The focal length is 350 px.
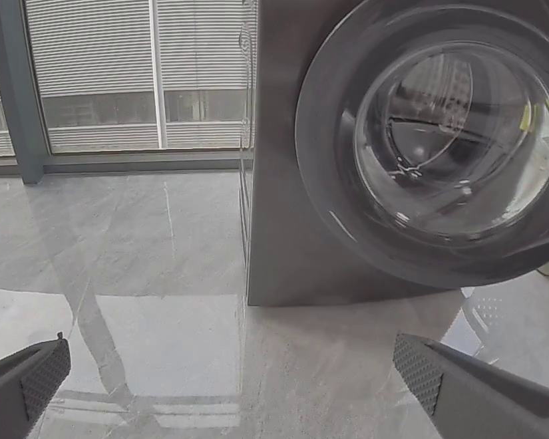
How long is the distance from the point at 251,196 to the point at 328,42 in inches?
11.26

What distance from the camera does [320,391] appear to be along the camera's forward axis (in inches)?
25.29

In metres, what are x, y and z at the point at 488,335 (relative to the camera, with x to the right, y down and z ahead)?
(0.509, 0.285, 0.757)

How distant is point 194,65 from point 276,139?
2.563 ft

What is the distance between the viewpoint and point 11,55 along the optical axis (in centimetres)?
86.1

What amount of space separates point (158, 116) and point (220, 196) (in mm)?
407

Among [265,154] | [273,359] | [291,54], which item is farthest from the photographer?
[273,359]

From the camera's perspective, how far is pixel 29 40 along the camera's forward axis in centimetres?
93.9

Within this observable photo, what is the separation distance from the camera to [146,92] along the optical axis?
3.789 feet

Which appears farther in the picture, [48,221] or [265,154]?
[48,221]

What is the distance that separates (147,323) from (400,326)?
1.856 ft

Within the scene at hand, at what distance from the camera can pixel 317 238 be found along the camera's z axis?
671 millimetres

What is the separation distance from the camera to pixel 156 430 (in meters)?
0.54

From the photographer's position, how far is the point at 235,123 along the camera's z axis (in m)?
1.29

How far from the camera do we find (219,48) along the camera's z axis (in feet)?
3.63

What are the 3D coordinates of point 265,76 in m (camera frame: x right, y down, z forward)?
(-0.009, -0.207, 0.473)

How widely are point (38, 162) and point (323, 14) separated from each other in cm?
121.4

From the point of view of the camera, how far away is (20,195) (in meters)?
1.05

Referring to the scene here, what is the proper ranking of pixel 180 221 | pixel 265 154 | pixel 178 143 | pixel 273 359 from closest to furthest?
1. pixel 265 154
2. pixel 273 359
3. pixel 180 221
4. pixel 178 143

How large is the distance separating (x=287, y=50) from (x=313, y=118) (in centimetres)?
10.5

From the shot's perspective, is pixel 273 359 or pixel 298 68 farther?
pixel 273 359

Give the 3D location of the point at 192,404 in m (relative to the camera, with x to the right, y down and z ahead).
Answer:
(-0.141, 0.345, 0.594)

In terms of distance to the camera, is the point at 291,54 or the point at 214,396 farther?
the point at 214,396
